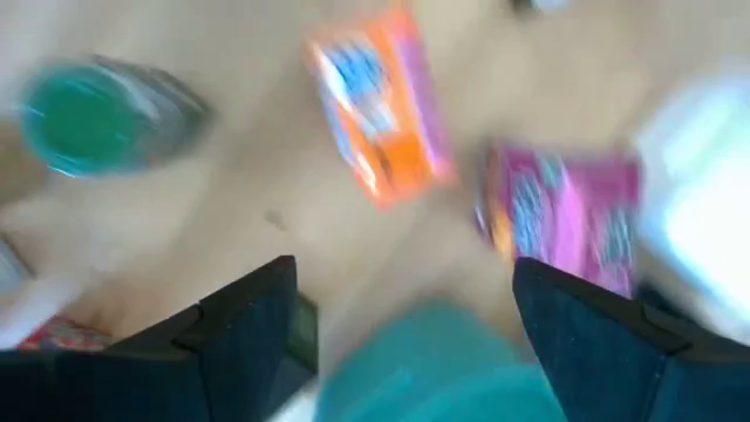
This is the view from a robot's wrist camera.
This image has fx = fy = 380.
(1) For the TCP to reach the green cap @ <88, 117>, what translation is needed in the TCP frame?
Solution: Move the gripper 12.4 cm to the left, 3.7 cm up and 5.8 cm forward.
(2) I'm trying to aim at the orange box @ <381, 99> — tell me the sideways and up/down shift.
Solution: It needs 0.7 cm to the left and 4.4 cm up.
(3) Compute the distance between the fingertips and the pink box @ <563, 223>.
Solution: 10.2 cm in a straight line.
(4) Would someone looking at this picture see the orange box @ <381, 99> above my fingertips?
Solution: Yes.
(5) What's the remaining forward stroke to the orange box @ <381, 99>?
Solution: About 5.6 cm along the axis.
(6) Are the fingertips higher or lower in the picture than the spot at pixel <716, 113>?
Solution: The fingertips are lower in the picture.
